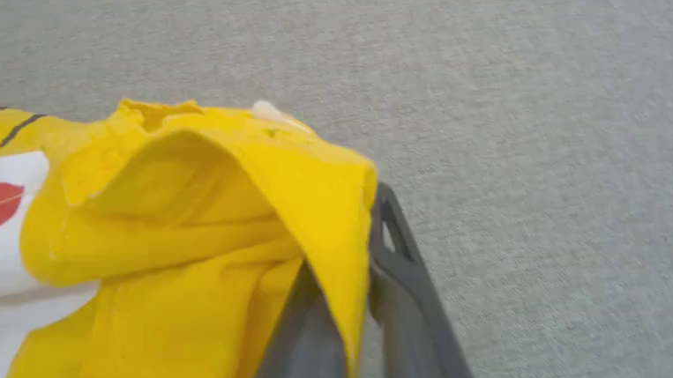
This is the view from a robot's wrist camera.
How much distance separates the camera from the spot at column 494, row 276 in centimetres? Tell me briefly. 15.1 centimeters or so.
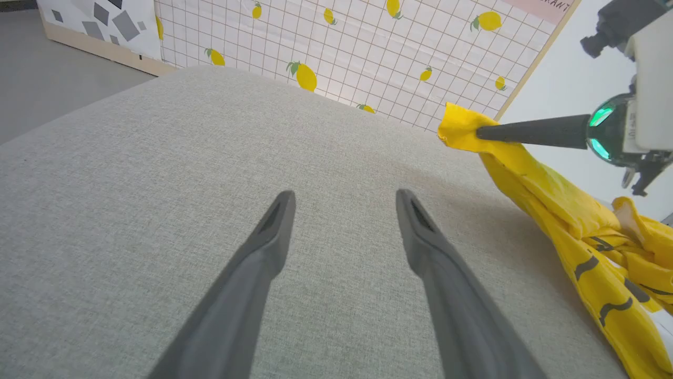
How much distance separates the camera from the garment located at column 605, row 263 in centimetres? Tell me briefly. 21.2 centimeters or so.
